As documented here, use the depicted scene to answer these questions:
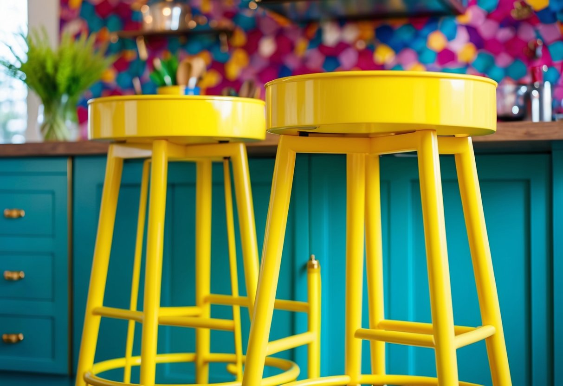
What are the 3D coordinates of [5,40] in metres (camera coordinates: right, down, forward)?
(-1.36, -0.75, 3.40)

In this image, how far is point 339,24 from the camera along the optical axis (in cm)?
276

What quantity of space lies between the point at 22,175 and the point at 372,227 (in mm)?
1300

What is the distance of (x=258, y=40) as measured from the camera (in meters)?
2.88

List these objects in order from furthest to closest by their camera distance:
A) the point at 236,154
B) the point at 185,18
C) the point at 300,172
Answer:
the point at 185,18, the point at 300,172, the point at 236,154

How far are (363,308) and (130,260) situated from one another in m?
0.76

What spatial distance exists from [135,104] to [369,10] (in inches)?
50.8

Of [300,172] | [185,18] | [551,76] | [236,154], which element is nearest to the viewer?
[236,154]

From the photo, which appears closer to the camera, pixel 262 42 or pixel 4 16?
pixel 262 42

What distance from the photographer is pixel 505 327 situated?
1.89 meters

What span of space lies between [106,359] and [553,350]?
4.50ft

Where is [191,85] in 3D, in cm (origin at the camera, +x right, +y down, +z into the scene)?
(-32, -39, 251)

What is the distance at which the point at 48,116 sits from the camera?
257cm

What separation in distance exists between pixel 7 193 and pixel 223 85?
1019 millimetres

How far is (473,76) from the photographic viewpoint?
1299 millimetres

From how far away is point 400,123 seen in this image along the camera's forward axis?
49.2 inches

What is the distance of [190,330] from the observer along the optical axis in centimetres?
219

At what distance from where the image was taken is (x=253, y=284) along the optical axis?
5.72 ft

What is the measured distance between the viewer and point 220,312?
2156 millimetres

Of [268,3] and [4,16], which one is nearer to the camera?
[268,3]

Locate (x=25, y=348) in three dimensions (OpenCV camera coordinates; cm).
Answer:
(-85, 52, 231)

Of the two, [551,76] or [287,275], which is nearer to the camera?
[287,275]

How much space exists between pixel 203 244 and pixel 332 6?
1.10m
